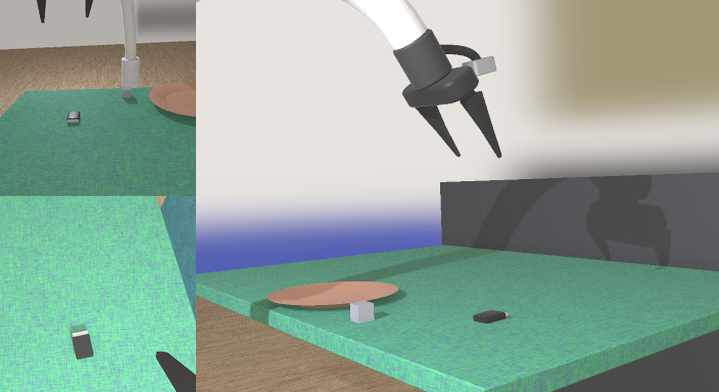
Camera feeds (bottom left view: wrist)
After going 40 centimetres forward, am I still short of the plug? (yes/no)
=> no
What lateral offset do the fingertips have to make up to be aligned with the plug? Give it in centimeters. Round it. Write numbers in words.
=> right two centimetres
